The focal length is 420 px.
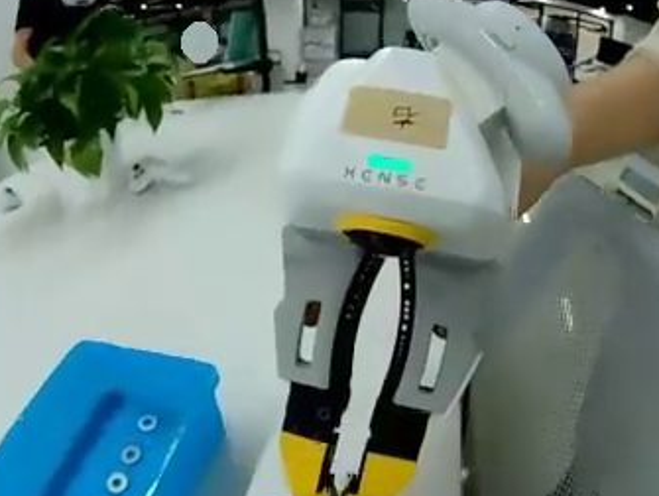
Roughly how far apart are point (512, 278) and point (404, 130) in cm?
26.3

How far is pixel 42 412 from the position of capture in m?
0.207

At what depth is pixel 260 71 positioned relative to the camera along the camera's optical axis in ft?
5.626

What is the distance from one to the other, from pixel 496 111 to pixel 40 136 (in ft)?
2.132

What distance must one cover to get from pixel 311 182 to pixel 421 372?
9.0cm

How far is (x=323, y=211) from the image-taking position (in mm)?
97

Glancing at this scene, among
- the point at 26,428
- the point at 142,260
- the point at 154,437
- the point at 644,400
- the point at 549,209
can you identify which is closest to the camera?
the point at 644,400

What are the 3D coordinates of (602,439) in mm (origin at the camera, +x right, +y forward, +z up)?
(147, 169, -99)

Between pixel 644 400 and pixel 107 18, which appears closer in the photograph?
pixel 644 400

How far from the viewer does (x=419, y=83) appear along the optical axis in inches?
3.65

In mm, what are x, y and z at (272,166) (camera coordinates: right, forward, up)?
(-103, 740, 149)

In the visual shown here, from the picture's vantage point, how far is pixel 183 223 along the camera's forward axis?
549 mm

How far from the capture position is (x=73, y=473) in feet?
0.688

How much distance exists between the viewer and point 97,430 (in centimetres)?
24.4

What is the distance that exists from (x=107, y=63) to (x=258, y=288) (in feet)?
1.413

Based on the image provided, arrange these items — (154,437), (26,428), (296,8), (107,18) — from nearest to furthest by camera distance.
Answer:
(26,428), (154,437), (107,18), (296,8)

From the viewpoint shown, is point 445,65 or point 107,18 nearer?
point 445,65

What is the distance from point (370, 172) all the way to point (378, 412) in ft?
0.321

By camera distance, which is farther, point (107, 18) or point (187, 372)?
point (107, 18)

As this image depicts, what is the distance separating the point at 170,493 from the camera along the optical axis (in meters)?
0.181

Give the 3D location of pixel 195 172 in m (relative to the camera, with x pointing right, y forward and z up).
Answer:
(-0.248, 0.739, 0.144)

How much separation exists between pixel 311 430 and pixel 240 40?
5.710 feet

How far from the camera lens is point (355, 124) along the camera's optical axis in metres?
0.093
